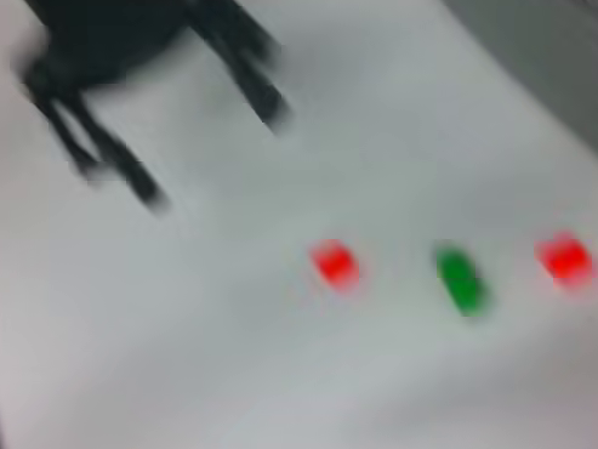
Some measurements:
Tell me the distance from the camera to the surface at (233, 301).
Around 0.371 meters
Depth check: which is nearer the camera, the surface at (415, 131) or the surface at (591, 415)?
The surface at (591, 415)
Is it more than 0.23 meters from the camera to the surface at (346, 54)? Answer yes or no.
Yes
Can you tell how far the surface at (522, 342) is from the camera?
Around 0.319 meters
Estimate the camera's range to the surface at (306, 373).
Around 0.338 meters
